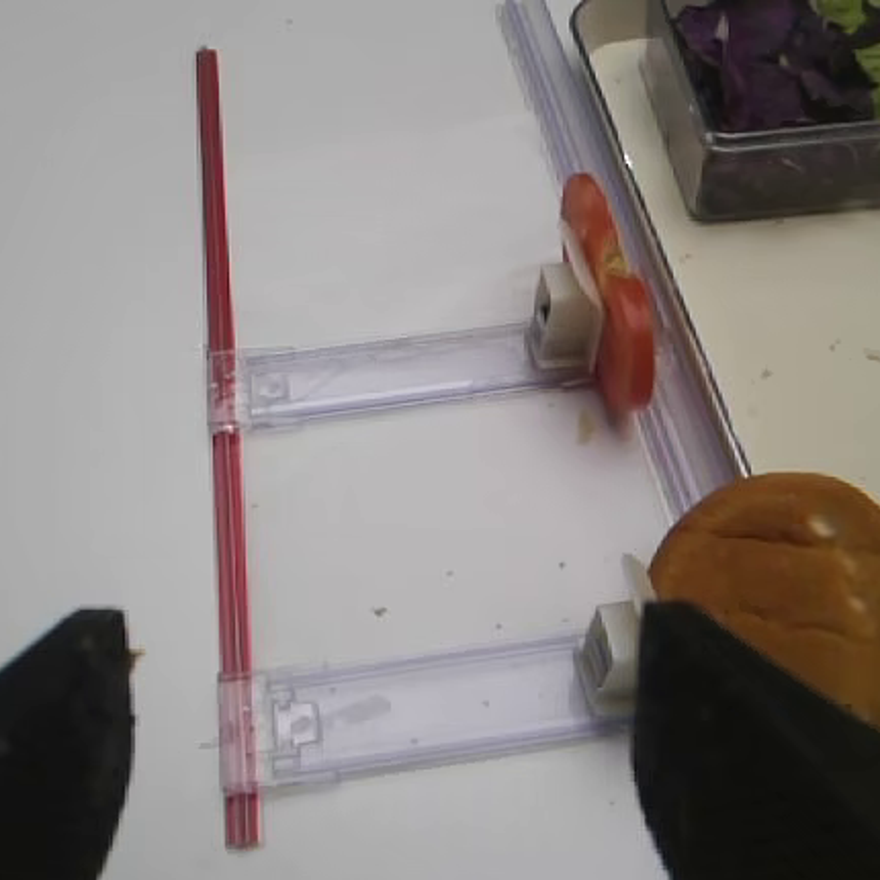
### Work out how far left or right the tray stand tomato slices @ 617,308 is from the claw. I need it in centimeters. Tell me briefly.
Approximately 8.5 centimetres to the right.

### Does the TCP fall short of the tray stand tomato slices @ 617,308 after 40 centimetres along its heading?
no

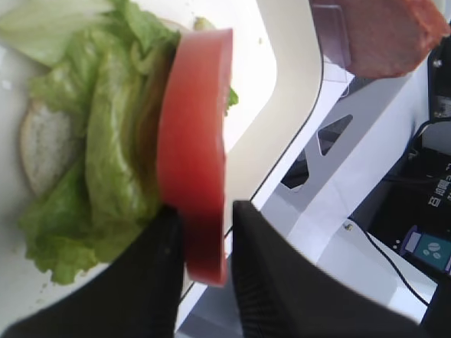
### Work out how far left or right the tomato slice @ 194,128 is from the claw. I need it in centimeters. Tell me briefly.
Approximately 0.4 centimetres to the left.

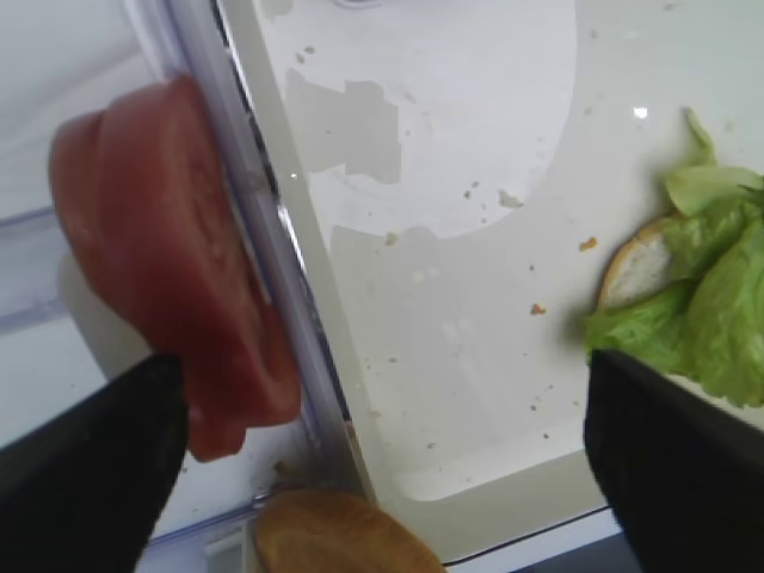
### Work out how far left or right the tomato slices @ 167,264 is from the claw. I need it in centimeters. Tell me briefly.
Approximately 4.2 centimetres to the left.

